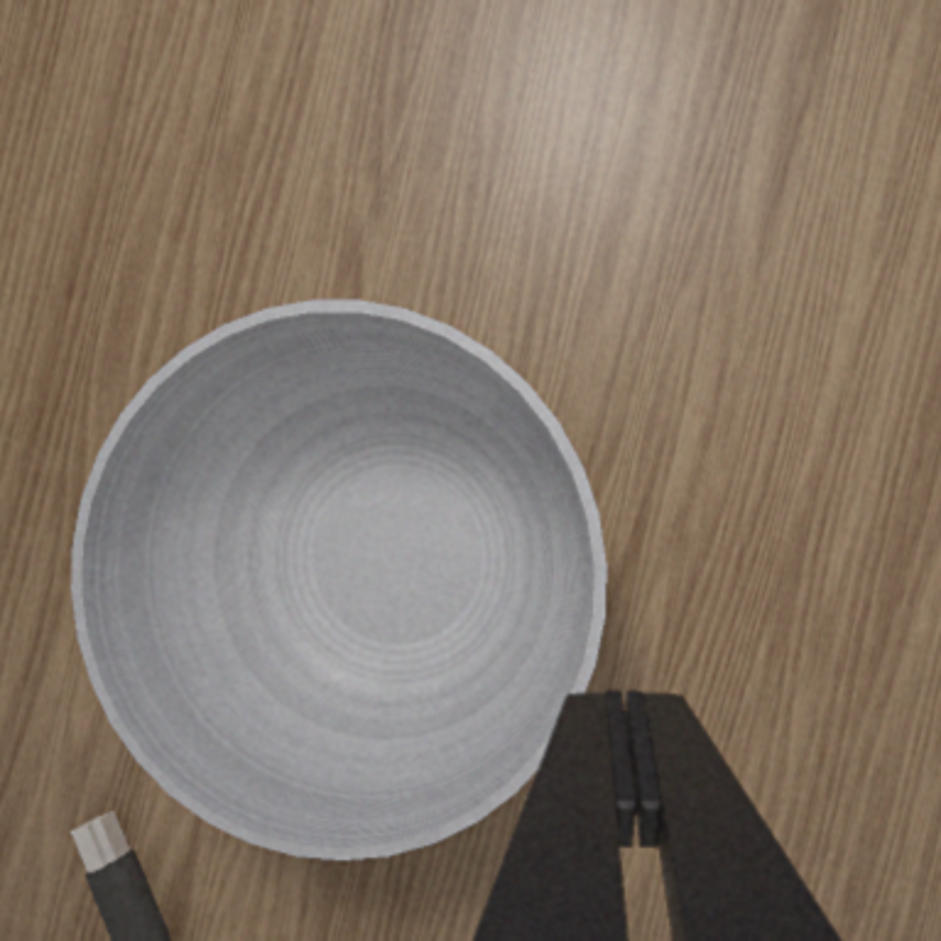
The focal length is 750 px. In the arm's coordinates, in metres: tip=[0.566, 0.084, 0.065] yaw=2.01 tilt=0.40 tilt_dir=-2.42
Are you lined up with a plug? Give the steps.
Plug: at (118, 883)
Spot straight below the gripper: (635, 584)
Gap right in the picture ≈ -0.172 m
Gap up in the picture ≈ -0.101 m
Picture right, in the arm's axes = (cos(yaw), sin(yaw)) = (cos(2.01), sin(2.01)) = (-0.425, 0.905)
Picture up, in the arm's axes = (-sin(yaw), cos(yaw)) = (-0.905, -0.425)
Move = gap right × picture right + gap up × picture up = -0.172 × (-0.425, 0.905) + (-0.101) × (-0.905, -0.425) = (0.165, -0.113) m
Target = tip + move = (0.566, 0.084) + (0.165, -0.113) = (0.731, -0.029) m
Length of the move = √(0.165² + (-0.113)²) = 0.200 m
Lined up (within 0.02 m)? 0.200 ≥ 0.02, so no
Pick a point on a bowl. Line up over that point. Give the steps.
Bowl: at (336, 579)
Spot straight below the gripper: (635, 584)
Gap right in the picture ≈ -0.099 m
Gap up in the picture ≈ 0.000 m
Picture right, in the arm's axes = (cos(yaw), sin(yaw)) = (cos(2.01), sin(2.01)) = (-0.425, 0.905)
Picture up, in the arm's axes = (-sin(yaw), cos(yaw)) = (-0.905, -0.425)
Move = gap right × picture right + gap up × picture up = -0.099 × (-0.425, 0.905) + 0.000 × (-0.905, -0.425) = (0.042, -0.090) m
Target = tip + move = (0.566, 0.084) + (0.042, -0.090) = (0.608, -0.006) m
Length of the move = √(0.042² + (-0.090)²) = 0.099 m
Already lined up (within 0.02 m)? 0.099 ≥ 0.02, so no
